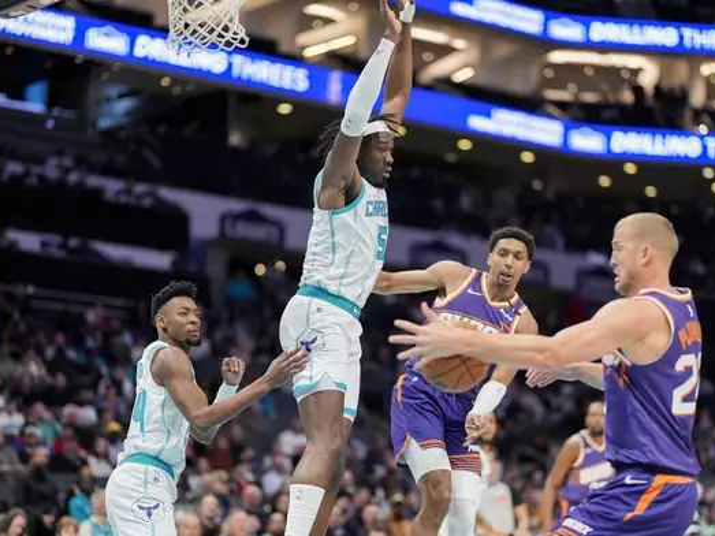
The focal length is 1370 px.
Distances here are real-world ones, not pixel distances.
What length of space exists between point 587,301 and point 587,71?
831cm

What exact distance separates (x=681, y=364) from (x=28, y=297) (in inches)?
698

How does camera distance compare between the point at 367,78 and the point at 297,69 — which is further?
the point at 297,69

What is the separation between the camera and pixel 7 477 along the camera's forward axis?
15.5 metres

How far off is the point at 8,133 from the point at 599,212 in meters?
15.8

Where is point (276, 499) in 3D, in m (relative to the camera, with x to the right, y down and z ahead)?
(-0.97, 2.80, 16.55)

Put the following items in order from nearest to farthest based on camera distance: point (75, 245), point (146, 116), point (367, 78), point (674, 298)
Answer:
point (674, 298) → point (367, 78) → point (75, 245) → point (146, 116)

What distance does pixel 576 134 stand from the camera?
32712mm

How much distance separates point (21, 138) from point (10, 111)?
80cm

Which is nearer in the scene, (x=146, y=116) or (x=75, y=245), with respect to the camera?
(x=75, y=245)

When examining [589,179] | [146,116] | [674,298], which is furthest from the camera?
[589,179]

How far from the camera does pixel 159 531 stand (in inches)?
319

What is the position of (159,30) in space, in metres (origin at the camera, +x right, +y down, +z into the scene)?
(-3.67, -4.39, 25.39)

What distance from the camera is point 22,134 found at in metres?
26.0

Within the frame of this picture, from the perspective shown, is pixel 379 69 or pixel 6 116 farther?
pixel 6 116

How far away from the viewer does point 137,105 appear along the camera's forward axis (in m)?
32.2

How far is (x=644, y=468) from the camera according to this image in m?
6.59

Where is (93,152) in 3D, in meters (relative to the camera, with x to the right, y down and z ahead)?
(-5.14, -2.25, 26.78)

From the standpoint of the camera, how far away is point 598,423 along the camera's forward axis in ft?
40.2

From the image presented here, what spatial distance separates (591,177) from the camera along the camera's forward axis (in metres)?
38.2

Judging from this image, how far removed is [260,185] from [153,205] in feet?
11.9

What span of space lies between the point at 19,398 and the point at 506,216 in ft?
55.9

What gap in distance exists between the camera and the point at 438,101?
30.4m
